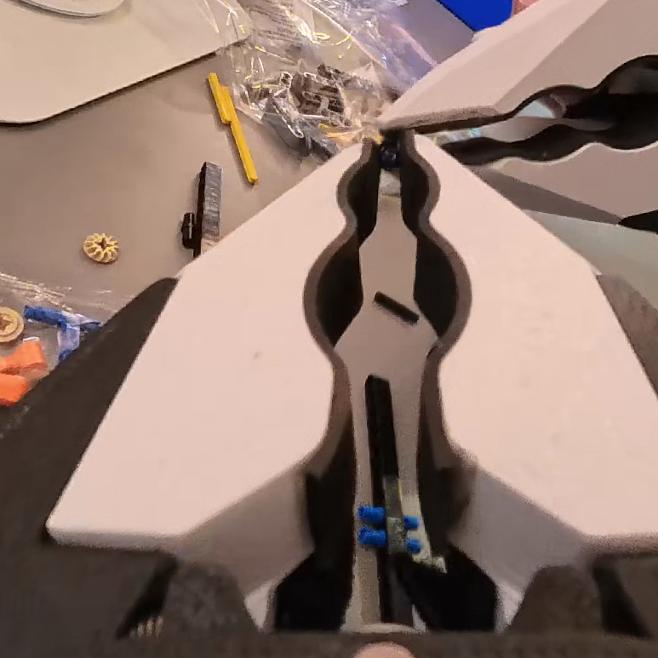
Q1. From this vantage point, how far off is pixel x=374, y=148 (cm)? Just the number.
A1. 12.8

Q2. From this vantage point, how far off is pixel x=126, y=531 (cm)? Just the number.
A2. 7.0

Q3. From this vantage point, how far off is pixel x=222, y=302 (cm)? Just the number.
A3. 9.3

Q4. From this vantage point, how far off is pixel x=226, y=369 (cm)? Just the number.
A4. 8.4

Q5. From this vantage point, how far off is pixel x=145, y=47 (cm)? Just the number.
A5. 34.9

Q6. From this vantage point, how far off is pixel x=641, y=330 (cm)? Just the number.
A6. 8.4

